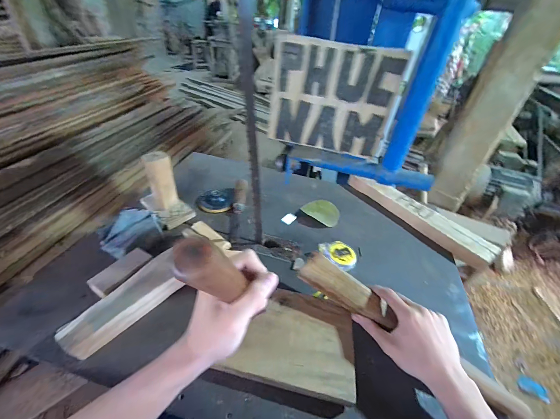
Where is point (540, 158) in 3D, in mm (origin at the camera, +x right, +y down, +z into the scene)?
(1398, -275, 1348)

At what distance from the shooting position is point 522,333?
130.8 centimetres

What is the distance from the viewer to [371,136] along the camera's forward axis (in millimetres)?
387

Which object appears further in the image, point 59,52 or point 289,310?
point 59,52

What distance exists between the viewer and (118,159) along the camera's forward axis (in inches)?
55.72

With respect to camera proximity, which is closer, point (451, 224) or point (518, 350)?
point (451, 224)

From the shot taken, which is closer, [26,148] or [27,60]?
[26,148]

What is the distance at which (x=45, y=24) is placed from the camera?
1.713 m

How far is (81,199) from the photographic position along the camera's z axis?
124.6 centimetres

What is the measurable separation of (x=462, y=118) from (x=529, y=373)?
1.226 metres

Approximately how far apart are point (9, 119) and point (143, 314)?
132.2cm

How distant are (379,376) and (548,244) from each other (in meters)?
1.931

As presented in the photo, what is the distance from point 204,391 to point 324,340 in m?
0.186

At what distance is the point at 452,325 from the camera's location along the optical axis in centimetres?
45.7

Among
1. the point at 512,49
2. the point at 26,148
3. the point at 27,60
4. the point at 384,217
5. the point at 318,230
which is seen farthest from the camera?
the point at 27,60

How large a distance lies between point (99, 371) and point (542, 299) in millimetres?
2083

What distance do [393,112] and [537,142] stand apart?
172.9 centimetres

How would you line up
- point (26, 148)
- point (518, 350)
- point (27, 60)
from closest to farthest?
point (26, 148) → point (518, 350) → point (27, 60)

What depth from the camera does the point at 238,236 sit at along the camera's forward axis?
22.57 inches

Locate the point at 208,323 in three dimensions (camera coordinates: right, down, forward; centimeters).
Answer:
(-7.1, 11.3, 24.9)

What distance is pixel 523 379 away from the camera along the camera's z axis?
3.723 ft

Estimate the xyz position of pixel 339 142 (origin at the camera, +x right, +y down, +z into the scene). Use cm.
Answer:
(9.4, -10.6, 40.0)

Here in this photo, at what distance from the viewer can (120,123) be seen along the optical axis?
1444 millimetres
